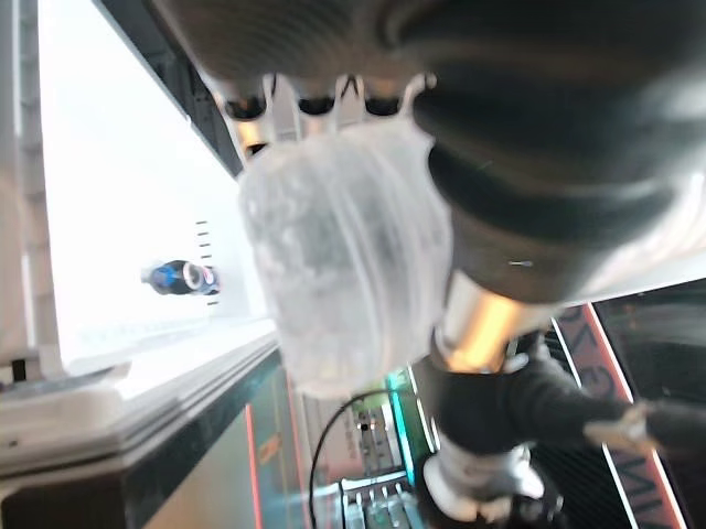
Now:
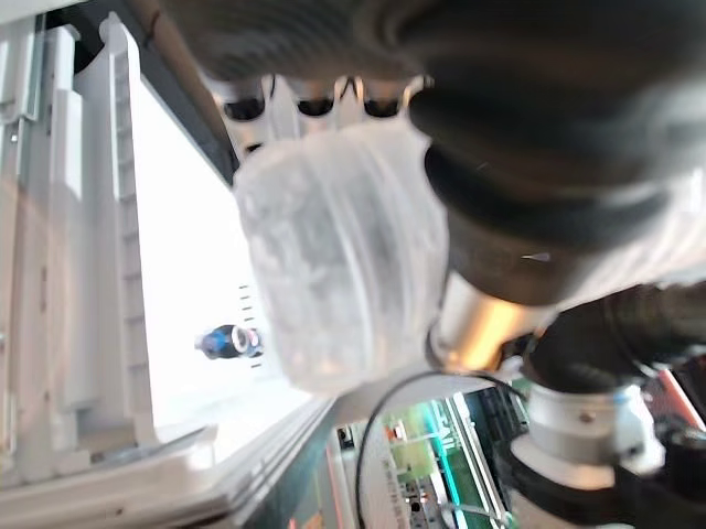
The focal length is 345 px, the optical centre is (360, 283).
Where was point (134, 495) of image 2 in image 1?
[30, 428]
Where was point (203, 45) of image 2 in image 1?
on the gripper
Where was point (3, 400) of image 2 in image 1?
out of view
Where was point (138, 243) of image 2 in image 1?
[41, 157]
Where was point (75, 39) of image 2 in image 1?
out of view
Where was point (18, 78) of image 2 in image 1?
out of view
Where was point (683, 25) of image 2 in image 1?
on the gripper
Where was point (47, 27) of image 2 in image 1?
out of view
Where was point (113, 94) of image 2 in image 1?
out of view
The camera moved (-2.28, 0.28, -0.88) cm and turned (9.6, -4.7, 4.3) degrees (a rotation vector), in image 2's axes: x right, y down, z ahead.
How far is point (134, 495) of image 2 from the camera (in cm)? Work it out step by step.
Match in image 1: (30, 428)
Lens distortion: small
Corrected for the turn = (30, 428) rotated by (-9.6, 4.7, -4.3) degrees = (67, 513)
Disparity in x = 67 - 134 = -67 px
Pixels from centre = 67 - 360 = -293 px
Depth = (focal length * move right - pixels from centre * move ahead) / disparity = (345 * (-2.28) - (-293) * (-0.88)) / (-67) = (-786.6 - 257.84) / (-67) = -1044.44 / (-67) = 15.6 cm
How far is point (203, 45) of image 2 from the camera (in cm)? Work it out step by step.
Match in image 1: it moves with the camera, so can't triangulate
Estimated depth ≈ 7.7 cm
